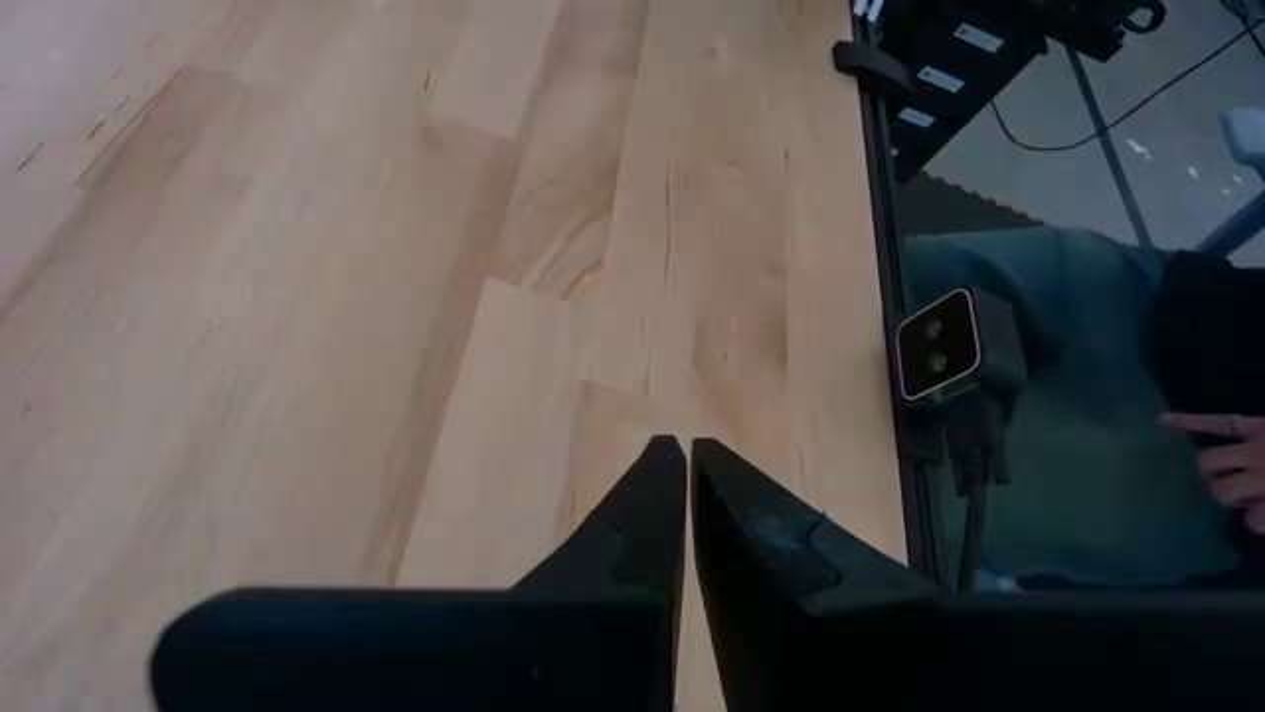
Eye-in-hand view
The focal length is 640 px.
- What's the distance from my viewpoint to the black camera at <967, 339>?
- around 28 cm
